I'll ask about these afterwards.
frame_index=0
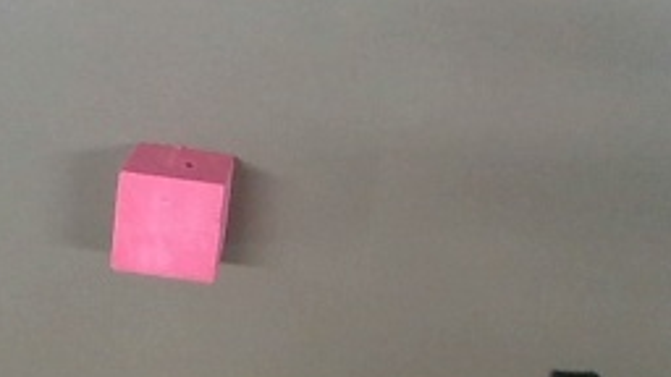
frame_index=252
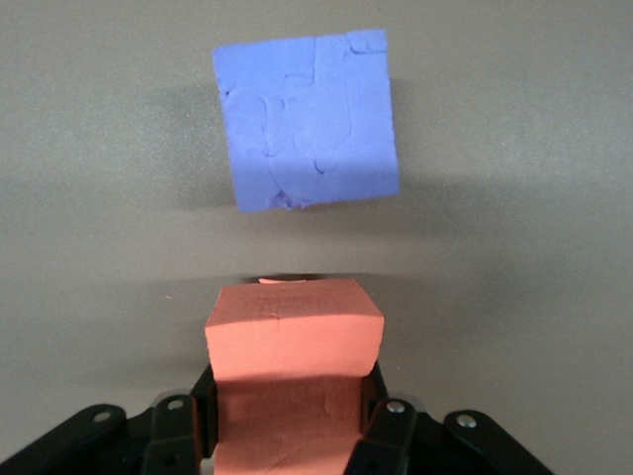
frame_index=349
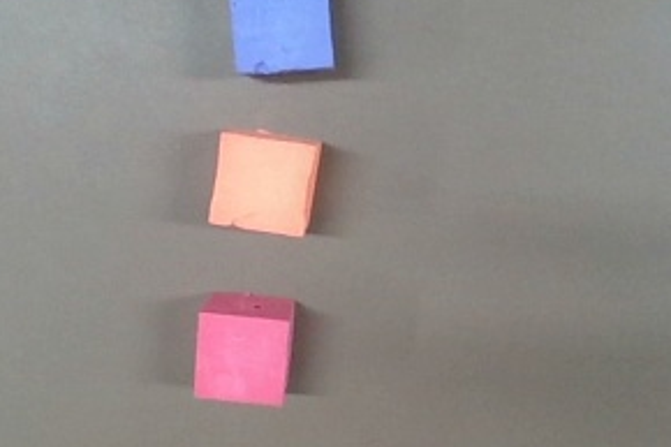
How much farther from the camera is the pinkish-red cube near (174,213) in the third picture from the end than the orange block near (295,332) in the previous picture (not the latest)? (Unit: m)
0.443 meters.
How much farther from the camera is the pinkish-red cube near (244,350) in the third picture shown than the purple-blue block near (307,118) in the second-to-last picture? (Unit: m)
0.455 meters.
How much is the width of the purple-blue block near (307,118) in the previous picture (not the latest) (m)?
0.060 meters.
